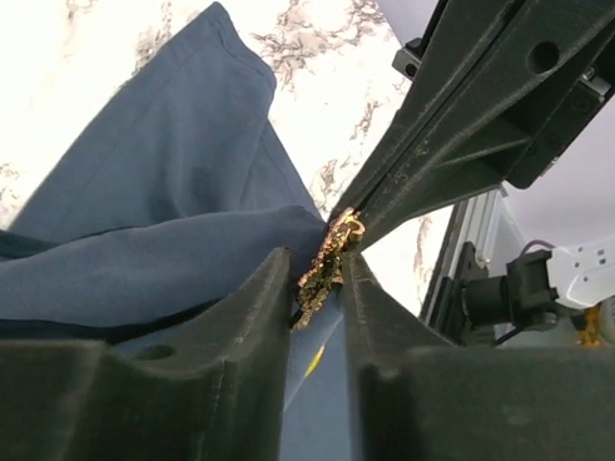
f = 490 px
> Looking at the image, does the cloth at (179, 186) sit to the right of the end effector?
nope
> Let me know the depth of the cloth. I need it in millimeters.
~350 mm
